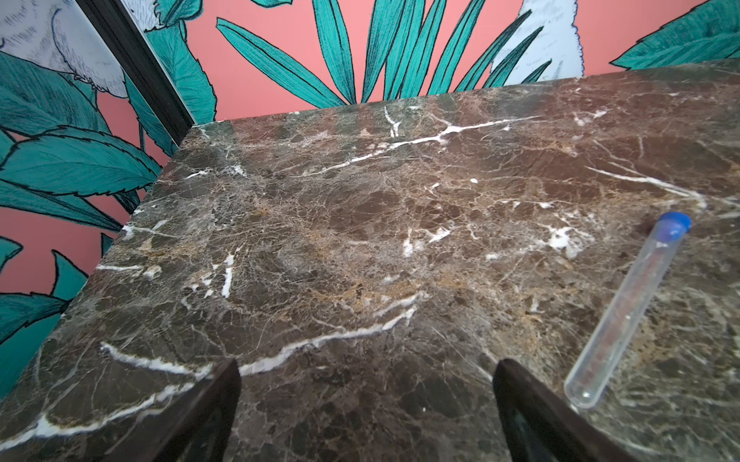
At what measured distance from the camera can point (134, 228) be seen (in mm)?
265

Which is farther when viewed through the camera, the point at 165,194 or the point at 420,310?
the point at 165,194

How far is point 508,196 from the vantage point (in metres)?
0.24

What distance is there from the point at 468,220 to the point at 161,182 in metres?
0.34

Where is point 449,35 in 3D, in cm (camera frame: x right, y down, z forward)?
(11.8, -24.3, 35.7)

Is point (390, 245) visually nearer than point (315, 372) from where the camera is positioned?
No

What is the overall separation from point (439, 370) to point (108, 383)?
217 mm

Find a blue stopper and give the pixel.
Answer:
(675, 224)

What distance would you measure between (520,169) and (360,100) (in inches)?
10.02

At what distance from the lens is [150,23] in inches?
12.86

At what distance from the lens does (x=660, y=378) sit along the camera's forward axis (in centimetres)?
14.2

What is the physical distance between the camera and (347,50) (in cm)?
36.1

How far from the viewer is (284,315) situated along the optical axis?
0.19m

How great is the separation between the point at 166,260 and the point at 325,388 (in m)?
0.18

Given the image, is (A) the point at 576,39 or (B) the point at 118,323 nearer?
(B) the point at 118,323

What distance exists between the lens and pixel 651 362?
0.15m

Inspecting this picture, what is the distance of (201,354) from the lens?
178 millimetres

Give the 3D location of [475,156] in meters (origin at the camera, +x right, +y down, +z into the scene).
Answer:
(0.118, -0.068, 0.276)
